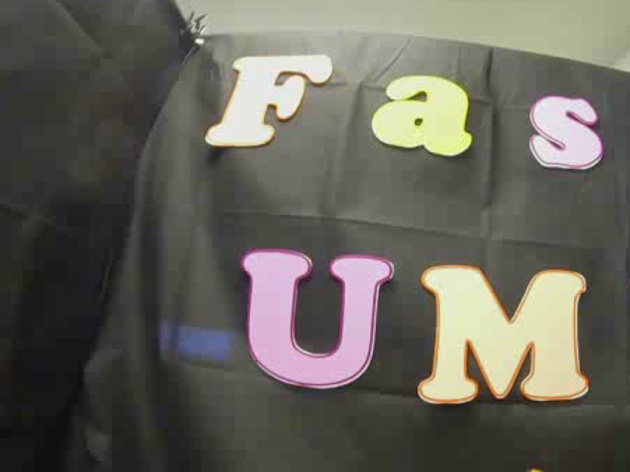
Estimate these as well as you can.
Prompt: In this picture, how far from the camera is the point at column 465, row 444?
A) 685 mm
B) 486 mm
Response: A

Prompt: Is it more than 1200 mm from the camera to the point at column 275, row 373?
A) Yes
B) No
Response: B

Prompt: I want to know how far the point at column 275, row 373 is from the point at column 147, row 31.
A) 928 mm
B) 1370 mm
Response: A

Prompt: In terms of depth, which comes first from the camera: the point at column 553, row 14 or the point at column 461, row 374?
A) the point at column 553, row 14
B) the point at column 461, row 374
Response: B

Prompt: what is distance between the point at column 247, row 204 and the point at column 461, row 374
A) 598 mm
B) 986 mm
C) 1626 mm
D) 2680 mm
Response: A

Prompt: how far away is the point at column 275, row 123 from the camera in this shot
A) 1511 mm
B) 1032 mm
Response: B

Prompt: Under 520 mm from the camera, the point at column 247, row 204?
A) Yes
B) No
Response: B

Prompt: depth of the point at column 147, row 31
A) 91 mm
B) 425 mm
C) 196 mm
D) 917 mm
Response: D

